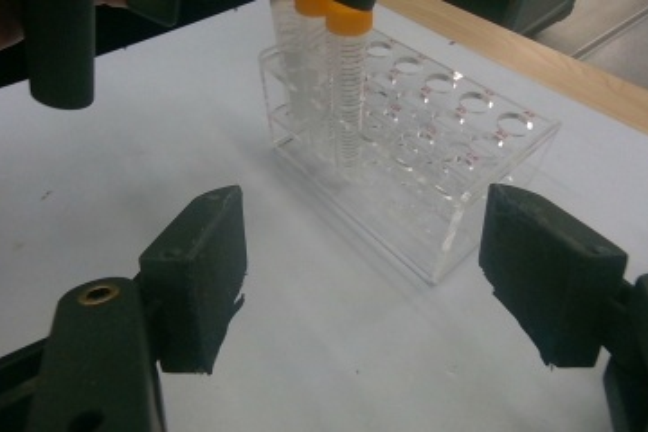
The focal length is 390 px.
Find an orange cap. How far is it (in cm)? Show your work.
Position in the image: (348, 22)
Edge pixels: (326, 18), (371, 18)
Size in the image = 371 - 326 = 45 px
Actual size ≈ 1.9 cm
Distance from the camera = focal length × actual size / size in the image = 390 × 1.9 / 45 = 16.5 cm
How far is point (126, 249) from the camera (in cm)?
23.3
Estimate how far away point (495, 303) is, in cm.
21.3
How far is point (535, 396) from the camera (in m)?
0.183
